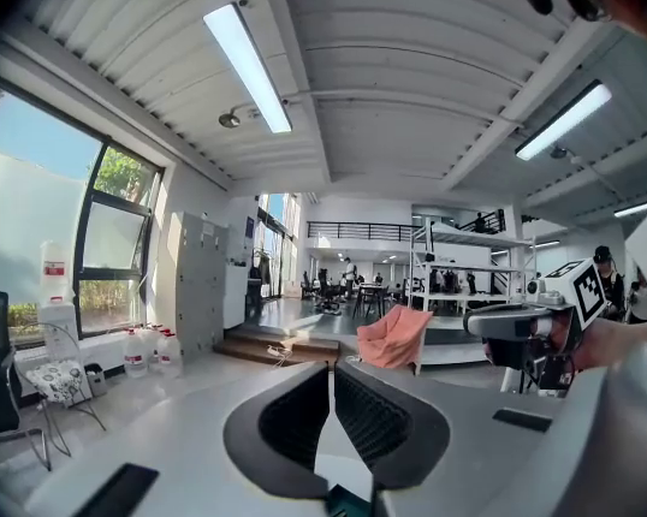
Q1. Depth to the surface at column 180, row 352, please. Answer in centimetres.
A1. 164 centimeters

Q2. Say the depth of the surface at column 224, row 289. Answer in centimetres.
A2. 259 centimeters

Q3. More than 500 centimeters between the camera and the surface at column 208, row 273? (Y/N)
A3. N

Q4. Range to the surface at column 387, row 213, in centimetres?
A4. 512 centimeters

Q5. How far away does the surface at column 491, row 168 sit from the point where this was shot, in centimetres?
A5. 193 centimeters

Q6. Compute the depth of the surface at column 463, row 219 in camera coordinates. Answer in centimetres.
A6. 490 centimeters

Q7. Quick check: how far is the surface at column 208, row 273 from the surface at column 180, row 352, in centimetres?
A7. 107 centimeters

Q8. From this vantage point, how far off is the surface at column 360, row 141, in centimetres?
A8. 206 centimeters

